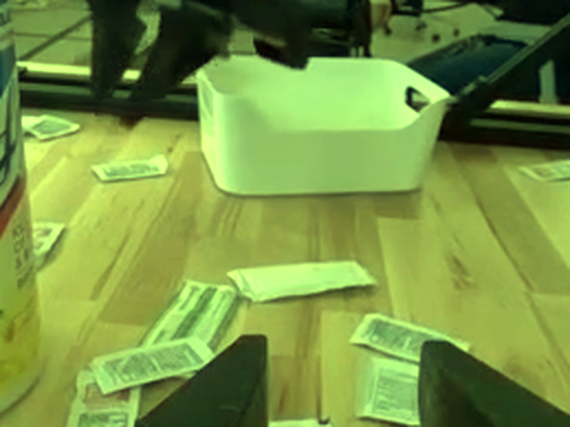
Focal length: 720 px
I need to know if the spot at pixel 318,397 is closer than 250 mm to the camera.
Nope

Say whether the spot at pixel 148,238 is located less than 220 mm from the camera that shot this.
Nope

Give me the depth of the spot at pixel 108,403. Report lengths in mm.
336 mm

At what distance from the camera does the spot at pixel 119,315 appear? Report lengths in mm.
409 mm

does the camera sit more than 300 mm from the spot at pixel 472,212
Yep

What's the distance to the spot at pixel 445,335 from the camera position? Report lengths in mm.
410 mm

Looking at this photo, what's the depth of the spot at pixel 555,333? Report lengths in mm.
420 mm

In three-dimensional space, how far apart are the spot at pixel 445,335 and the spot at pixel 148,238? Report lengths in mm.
216 mm

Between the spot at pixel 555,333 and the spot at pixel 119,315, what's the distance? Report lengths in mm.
258 mm

